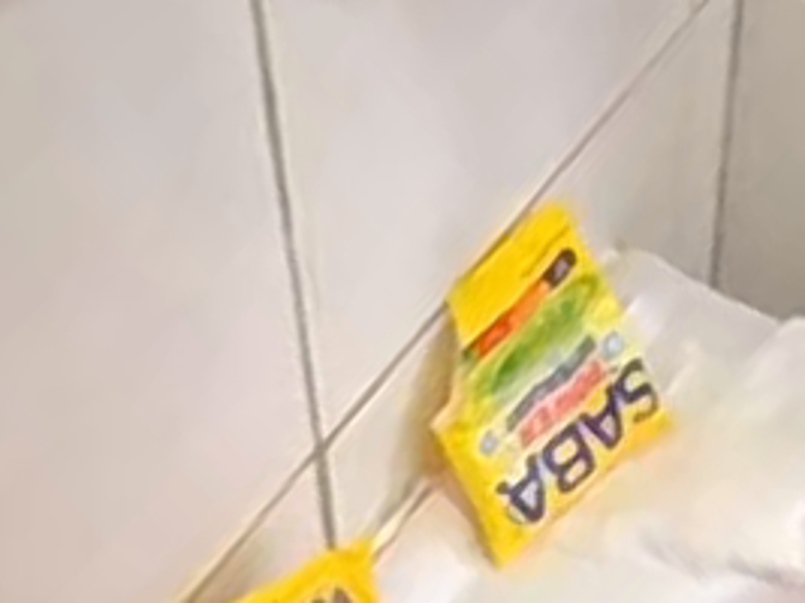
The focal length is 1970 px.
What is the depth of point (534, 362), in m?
0.67
